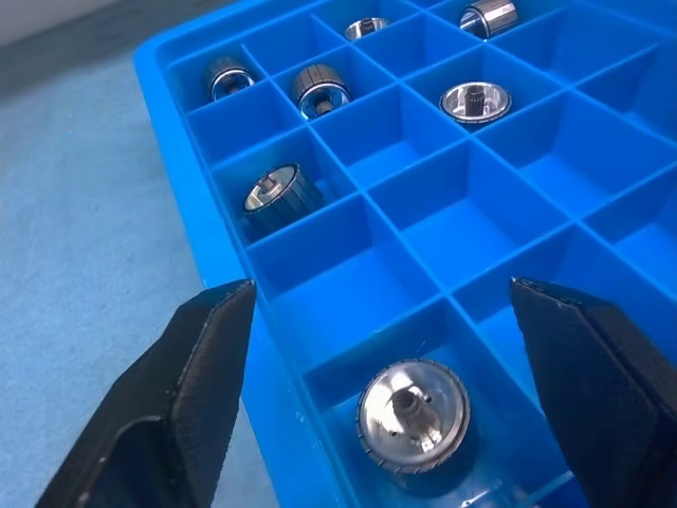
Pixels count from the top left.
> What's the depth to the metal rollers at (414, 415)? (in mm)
121 mm
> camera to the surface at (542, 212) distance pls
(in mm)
150 mm
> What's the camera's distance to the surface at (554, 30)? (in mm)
224 mm
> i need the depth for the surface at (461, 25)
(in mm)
249 mm
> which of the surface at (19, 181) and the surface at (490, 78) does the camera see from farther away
The surface at (19, 181)
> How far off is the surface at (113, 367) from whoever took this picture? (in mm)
193 mm
